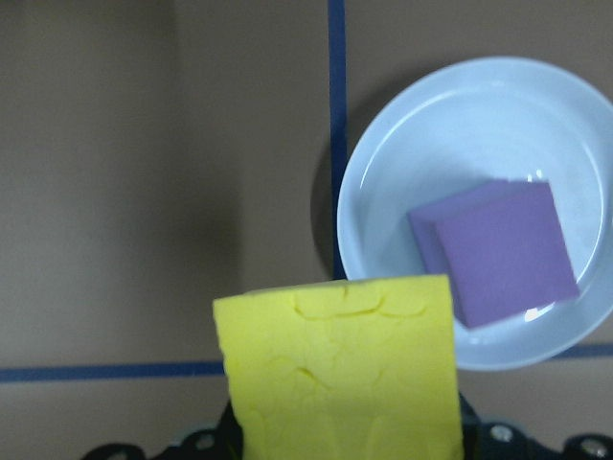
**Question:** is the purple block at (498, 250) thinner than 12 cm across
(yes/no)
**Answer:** Yes

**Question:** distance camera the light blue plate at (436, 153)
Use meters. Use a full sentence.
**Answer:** In this image, the depth of the light blue plate at (436, 153) is roughly 0.267 m.

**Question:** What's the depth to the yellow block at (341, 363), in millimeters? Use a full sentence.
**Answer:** Relative to the camera, the yellow block at (341, 363) sits at a depth of 110 mm.

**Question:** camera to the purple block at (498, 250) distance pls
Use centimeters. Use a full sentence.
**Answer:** In camera coordinates, the purple block at (498, 250) has a depth of 23.2 cm.

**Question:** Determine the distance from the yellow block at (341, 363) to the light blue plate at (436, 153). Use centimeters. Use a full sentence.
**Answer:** The estimated distance from the light blue plate at (436, 153) to the yellow block at (341, 363) is 18.9 cm.

